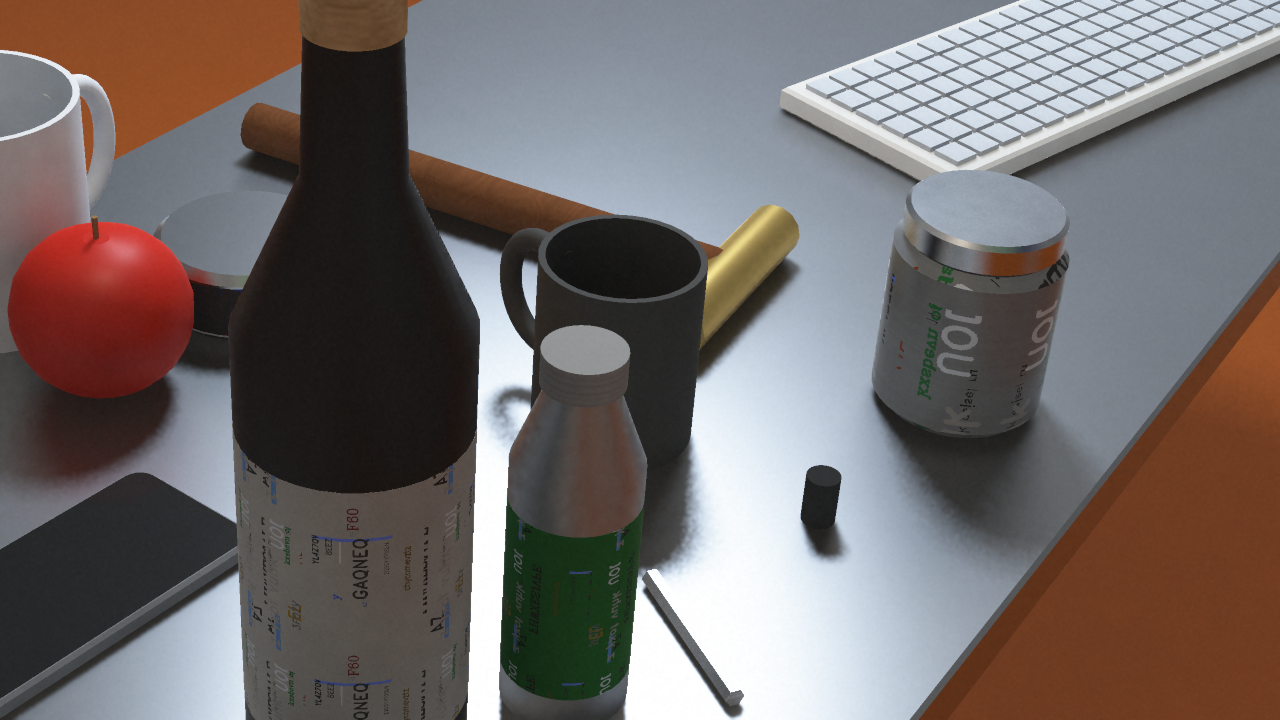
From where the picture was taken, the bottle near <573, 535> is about seventy-two centimetres away.
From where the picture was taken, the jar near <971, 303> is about ninety centimetres away.
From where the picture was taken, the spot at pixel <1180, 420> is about two hundred four centimetres away.
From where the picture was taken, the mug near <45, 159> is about ninety-one centimetres away.
